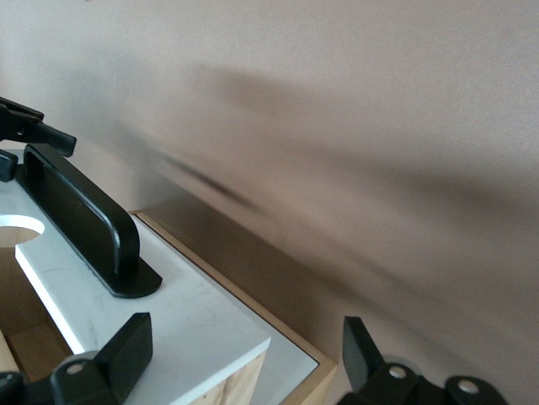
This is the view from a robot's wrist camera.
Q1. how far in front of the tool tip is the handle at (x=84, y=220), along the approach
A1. about 3.0 in

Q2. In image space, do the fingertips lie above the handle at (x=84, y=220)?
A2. no

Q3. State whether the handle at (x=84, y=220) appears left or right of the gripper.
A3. left

